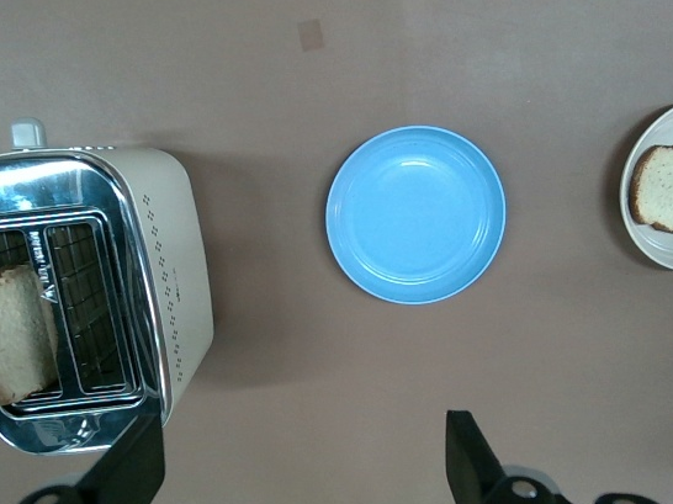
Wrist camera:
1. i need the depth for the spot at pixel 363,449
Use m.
~0.61m
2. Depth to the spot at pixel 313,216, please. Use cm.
~55cm
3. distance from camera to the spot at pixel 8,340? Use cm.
~36cm
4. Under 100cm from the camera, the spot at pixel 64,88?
yes
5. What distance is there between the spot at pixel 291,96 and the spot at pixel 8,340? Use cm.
~35cm
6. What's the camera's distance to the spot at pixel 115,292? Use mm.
~371mm
